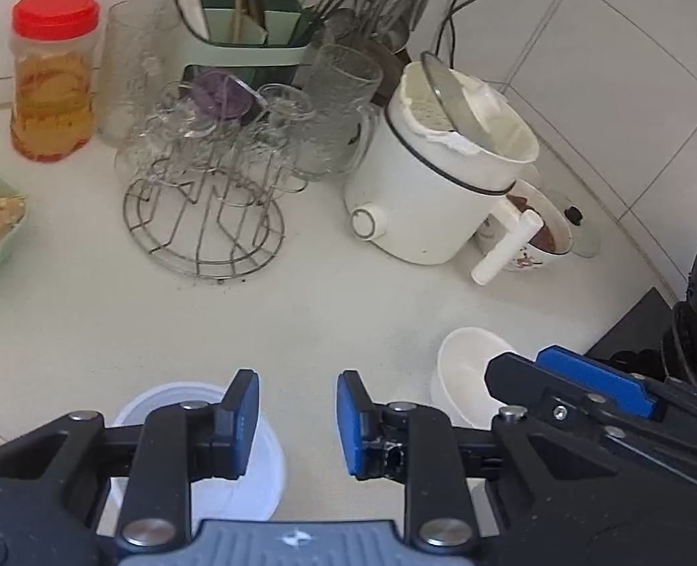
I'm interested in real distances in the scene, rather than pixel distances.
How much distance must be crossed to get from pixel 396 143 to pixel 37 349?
0.388m

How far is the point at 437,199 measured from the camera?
0.509 metres

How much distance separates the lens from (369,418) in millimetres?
112

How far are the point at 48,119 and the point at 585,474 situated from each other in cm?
53.2

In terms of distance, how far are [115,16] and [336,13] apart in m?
0.313

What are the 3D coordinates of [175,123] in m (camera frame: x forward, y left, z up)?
(0.403, 0.148, 0.138)

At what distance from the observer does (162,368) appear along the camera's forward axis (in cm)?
38.4

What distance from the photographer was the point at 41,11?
1.158 ft

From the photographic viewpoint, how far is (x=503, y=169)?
481 millimetres

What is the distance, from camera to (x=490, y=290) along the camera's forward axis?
2.047 ft

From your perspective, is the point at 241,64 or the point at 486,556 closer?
the point at 486,556

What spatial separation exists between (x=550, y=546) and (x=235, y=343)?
15.42 inches

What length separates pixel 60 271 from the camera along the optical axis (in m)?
0.393

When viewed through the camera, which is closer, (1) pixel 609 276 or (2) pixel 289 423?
(2) pixel 289 423

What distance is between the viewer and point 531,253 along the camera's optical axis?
0.603 meters

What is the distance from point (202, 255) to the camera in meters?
0.471

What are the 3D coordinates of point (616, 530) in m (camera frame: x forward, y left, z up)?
(0.058, -0.039, -0.035)

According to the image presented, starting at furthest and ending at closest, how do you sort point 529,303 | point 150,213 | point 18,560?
1. point 529,303
2. point 150,213
3. point 18,560

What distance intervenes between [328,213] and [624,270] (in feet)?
1.962

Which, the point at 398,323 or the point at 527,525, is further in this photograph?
the point at 398,323

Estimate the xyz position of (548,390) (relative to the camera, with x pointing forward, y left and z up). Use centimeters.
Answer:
(16.8, -7.2, -3.8)

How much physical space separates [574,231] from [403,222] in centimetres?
42.6

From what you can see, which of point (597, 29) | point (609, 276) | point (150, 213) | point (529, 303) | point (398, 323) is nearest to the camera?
point (150, 213)
